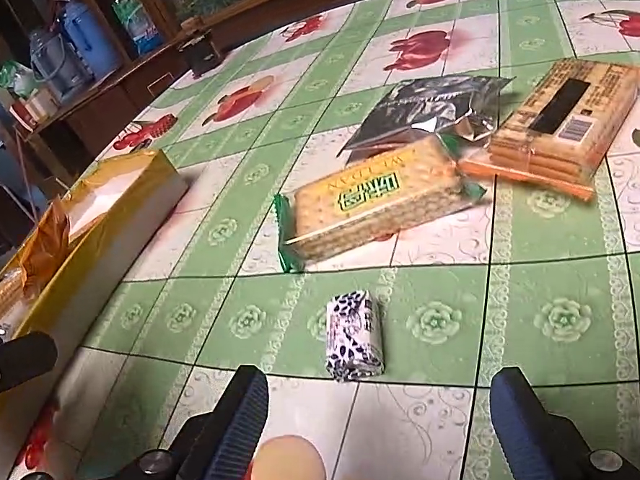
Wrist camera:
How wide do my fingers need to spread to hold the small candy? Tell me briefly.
I'd say 2.1 centimetres.
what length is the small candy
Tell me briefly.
3.5 centimetres.
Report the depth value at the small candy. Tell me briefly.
That's 17.6 centimetres.
